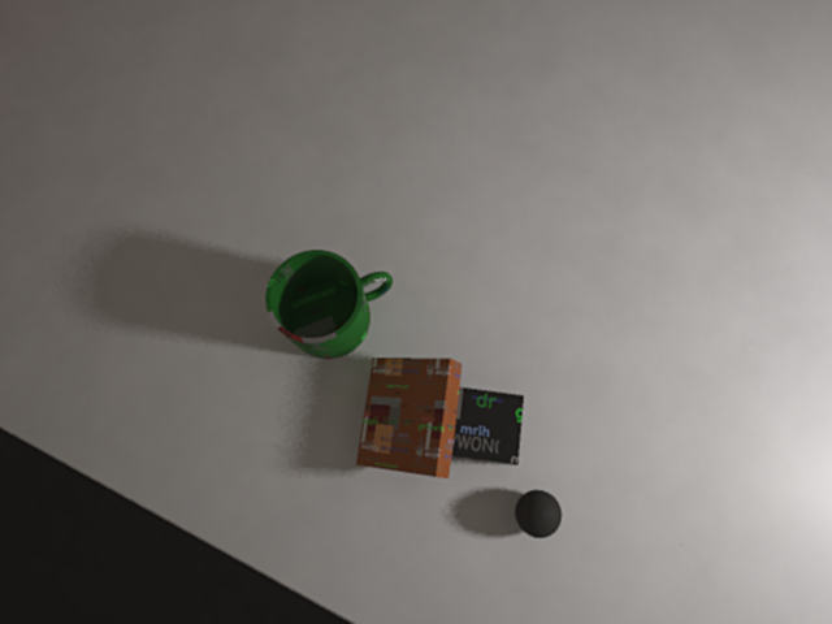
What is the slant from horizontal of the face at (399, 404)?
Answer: About 32°
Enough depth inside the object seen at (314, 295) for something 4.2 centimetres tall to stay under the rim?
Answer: Yes
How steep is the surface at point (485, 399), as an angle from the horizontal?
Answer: About 0°
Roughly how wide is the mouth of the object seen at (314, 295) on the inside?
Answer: About 8.1 centimetres
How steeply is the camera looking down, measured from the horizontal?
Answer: About 75°
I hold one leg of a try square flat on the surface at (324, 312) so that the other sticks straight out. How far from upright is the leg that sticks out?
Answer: About 0°
